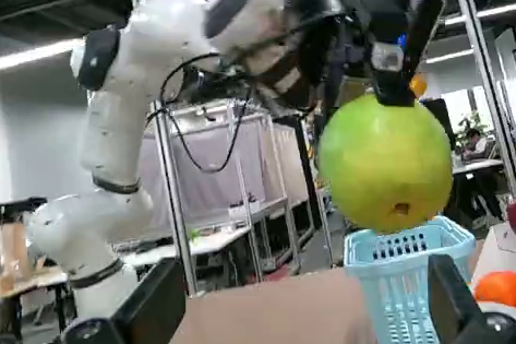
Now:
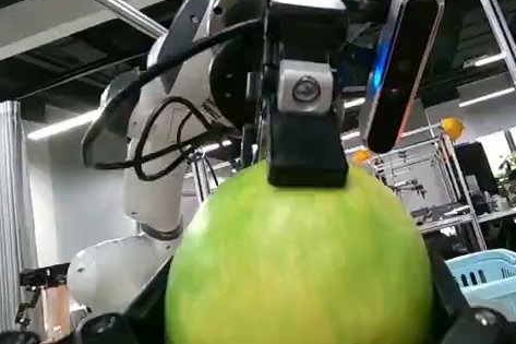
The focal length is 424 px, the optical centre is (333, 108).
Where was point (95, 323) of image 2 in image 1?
on the gripper
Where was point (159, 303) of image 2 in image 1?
on the gripper
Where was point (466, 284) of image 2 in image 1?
[408, 250]
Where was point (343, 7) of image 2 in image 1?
moved
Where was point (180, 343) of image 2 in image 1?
moved
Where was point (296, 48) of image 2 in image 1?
moved
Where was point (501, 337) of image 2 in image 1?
on the gripper
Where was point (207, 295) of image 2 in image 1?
moved
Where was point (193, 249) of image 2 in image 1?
moved
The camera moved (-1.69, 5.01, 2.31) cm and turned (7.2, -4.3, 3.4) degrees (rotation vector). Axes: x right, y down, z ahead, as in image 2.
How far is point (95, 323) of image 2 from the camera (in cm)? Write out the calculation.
Match in image 1: it moves with the camera, so can't triangulate
Depth by eye ≈ 9.7 cm
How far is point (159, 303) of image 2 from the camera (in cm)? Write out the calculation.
Match in image 1: it moves with the camera, so can't triangulate
Depth by eye ≈ 11.2 cm
